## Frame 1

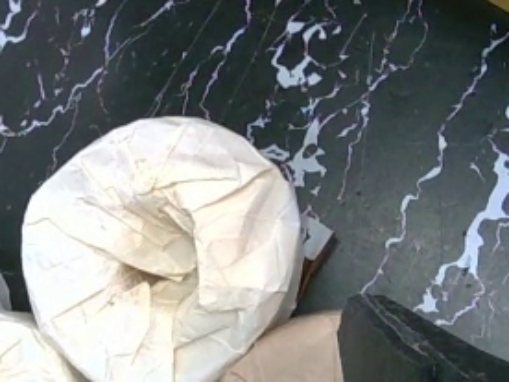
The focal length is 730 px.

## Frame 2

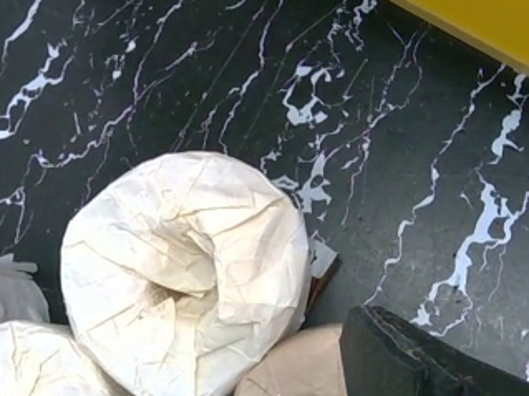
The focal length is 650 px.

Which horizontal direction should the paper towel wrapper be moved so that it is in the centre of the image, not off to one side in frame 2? Right
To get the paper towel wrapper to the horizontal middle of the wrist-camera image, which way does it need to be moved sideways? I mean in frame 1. Right
